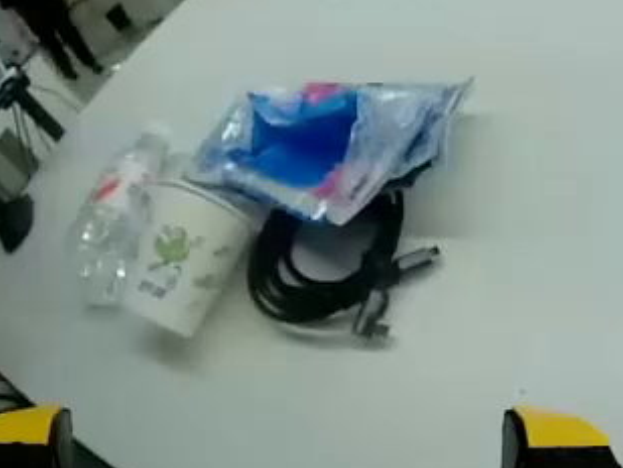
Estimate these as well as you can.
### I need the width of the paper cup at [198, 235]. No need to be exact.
Around 6cm across.

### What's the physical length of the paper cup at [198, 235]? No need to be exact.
8cm end to end.

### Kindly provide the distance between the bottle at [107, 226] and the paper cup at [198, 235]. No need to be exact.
12cm

